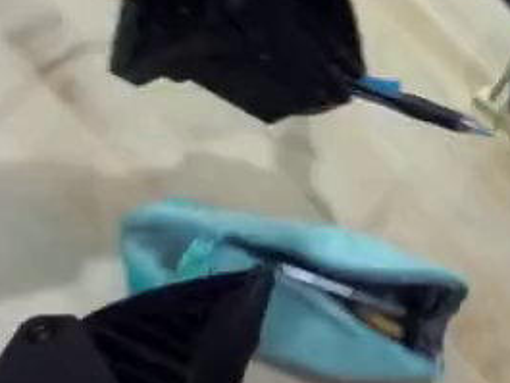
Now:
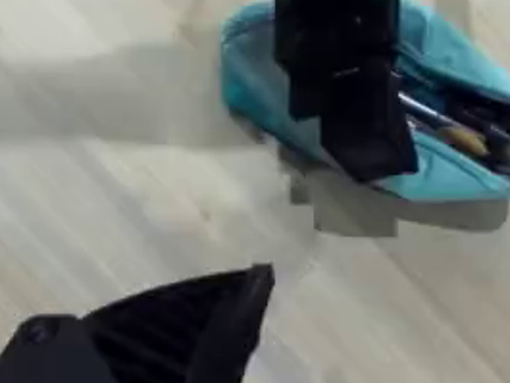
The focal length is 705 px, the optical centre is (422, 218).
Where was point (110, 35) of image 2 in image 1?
[14, 224]
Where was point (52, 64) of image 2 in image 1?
out of view
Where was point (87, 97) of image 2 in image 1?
out of view
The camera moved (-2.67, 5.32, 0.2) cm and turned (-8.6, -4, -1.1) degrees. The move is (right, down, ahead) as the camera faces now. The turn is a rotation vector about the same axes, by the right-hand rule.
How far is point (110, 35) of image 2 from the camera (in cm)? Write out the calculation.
Same point in image 1: (14, 224)
Lens distortion: small
Corrected for the turn = (14, 224) rotated by (8.6, 4, 1.1) degrees = (74, 112)
Disparity in y = 112 - 35 = 77 px
Pixels from centre = 112 - 218 = -106 px
Depth = (focal length * move down - pixels from centre * move ahead) / disparity = (705 * 5.32 - (-106) * 0.2) / 77 = (3750.6 - (-21.2)) / 77 = 3771.8 / 77 = 49.0 cm
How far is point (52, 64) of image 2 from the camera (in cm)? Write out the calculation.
Same point in image 1: out of view, so can't triangulate
Depth ≈ 47.2 cm
